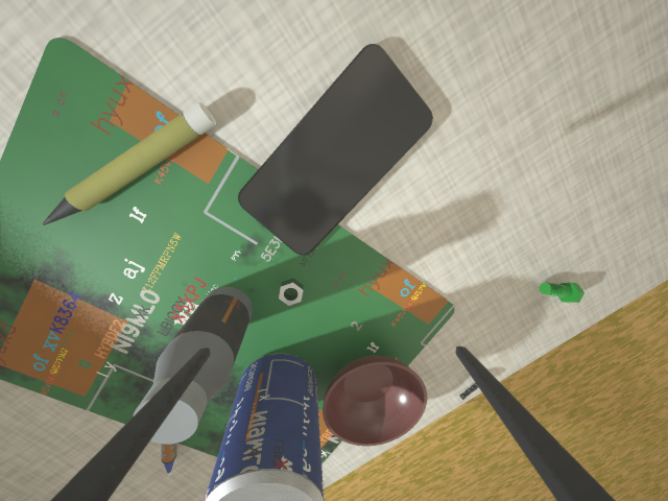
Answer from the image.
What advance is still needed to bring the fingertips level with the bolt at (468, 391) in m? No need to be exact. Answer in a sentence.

In the pointing direction, the distance still to close between the jaws and the bolt at (468, 391) is 0.14 metres.

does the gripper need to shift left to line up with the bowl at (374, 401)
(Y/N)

N

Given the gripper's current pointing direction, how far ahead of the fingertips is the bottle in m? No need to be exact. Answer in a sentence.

Projected onto the approach axis, the distance from the fingertips to the bottle comes to 0.05 metres.

